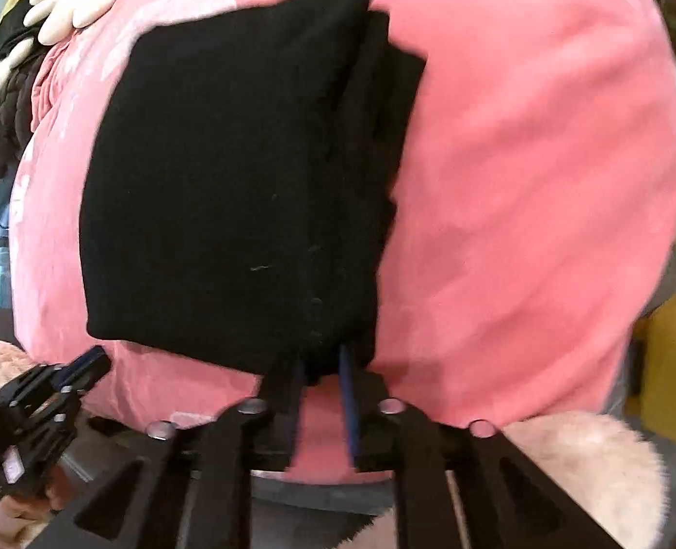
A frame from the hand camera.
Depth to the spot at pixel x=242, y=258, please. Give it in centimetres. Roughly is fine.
Relative to the camera, the spot at pixel x=242, y=258 sits at a depth of 14 centimetres.

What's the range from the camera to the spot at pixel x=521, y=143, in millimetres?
In this image, the depth of the spot at pixel x=521, y=143 is roughly 147 millimetres.

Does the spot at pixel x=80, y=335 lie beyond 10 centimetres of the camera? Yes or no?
yes

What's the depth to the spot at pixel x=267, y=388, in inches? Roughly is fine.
Looking through the camera, the spot at pixel x=267, y=388 is about 4 inches away.

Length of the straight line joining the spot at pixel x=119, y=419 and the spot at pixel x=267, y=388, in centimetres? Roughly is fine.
distance from the spot at pixel x=119, y=419 to the spot at pixel x=267, y=388 is roughly 23 centimetres

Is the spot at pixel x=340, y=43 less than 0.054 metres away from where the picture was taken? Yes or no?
no

